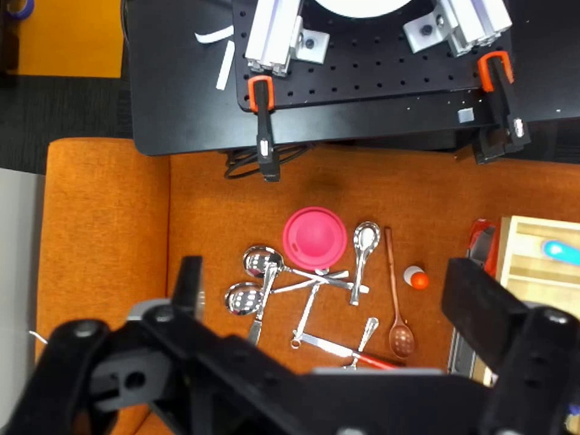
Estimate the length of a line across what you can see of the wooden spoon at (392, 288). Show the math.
Physical size ~ 21.9 cm
Opposite edges: (384, 237), (404, 357)
Size in pixels = sqrt((404 - 384)**2 + (357 - 237)**2) = 122 px
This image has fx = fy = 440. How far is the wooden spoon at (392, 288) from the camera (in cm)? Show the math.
Distance from the camera = focal length * physical size / size in pixels = 440 * 21.9 / 122 = 79.0 cm
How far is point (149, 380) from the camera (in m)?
0.115
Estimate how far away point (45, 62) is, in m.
1.457
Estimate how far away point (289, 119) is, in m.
0.540
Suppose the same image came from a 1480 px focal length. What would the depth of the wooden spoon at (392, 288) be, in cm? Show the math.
Distance from the camera = focal length * physical size / size in pixels = 1480 * 21.9 / 122 = 265.7 cm
